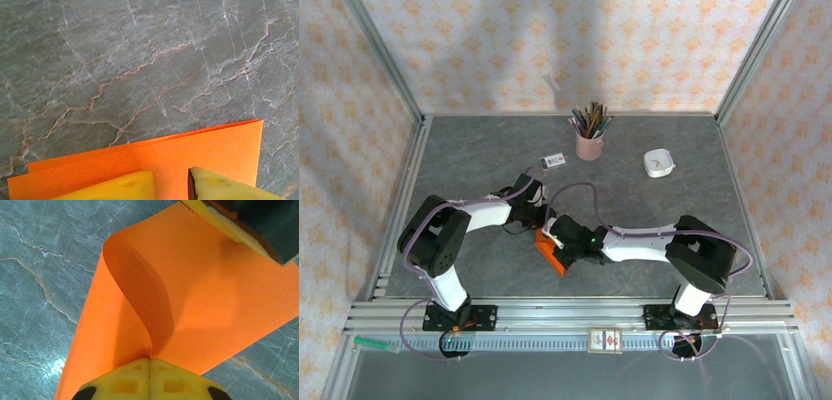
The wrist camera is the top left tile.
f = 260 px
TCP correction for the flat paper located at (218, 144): Right 2 cm; up 0 cm.
